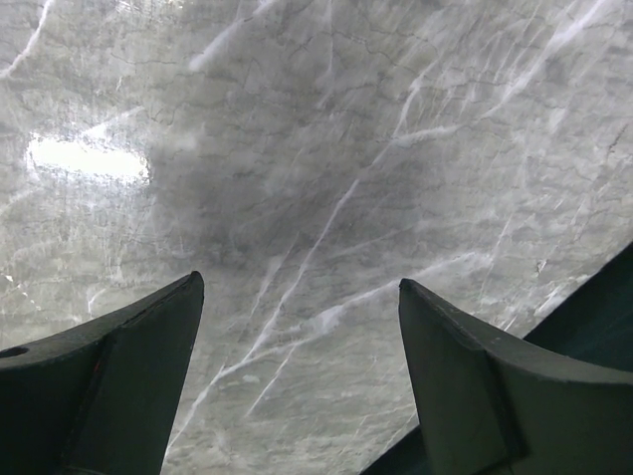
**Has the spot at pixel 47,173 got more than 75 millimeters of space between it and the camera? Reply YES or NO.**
YES

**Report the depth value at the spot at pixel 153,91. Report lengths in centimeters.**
approx. 13.8 centimeters

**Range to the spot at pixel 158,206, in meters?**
approx. 0.158 meters

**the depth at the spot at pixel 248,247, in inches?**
approx. 6.9 inches

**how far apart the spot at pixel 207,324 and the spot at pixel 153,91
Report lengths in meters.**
approx. 0.107 meters

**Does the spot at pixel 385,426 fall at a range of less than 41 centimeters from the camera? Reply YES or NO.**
YES

